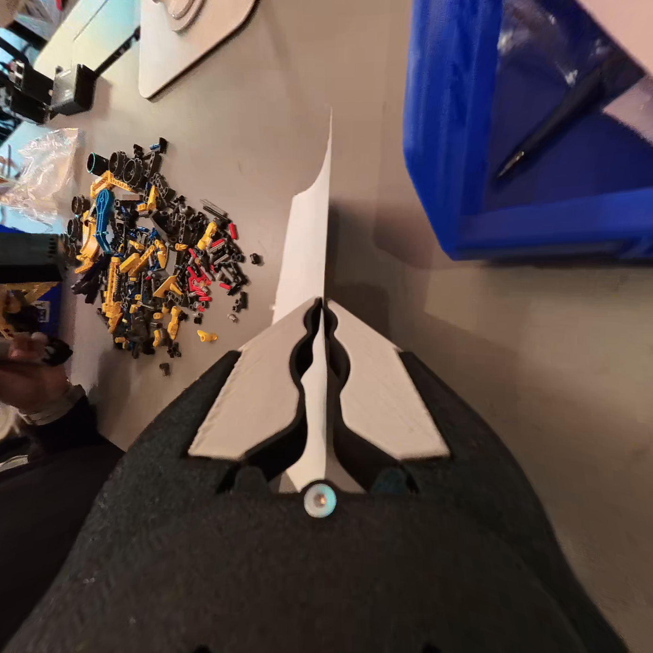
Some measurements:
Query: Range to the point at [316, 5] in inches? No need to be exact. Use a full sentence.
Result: The point at [316, 5] has a depth from the camera of 9 in.
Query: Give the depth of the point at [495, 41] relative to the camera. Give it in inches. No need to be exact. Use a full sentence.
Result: Along the camera's viewing axis, the point at [495, 41] is 6 in out.
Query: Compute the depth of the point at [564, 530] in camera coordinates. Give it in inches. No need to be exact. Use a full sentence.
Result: The camera is separated from the point at [564, 530] by 5 in.
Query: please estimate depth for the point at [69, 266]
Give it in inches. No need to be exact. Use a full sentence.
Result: From the lens, the point at [69, 266] is about 20 in away.
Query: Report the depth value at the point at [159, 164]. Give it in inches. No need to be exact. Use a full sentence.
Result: In this image, the depth of the point at [159, 164] is roughly 14 in.
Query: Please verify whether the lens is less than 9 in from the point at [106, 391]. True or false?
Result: False
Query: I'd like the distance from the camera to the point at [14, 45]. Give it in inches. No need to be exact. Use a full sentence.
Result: The scene depth at the point at [14, 45] is 118 in.
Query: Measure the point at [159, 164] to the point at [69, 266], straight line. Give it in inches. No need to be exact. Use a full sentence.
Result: The point at [159, 164] and the point at [69, 266] are 13 in apart.
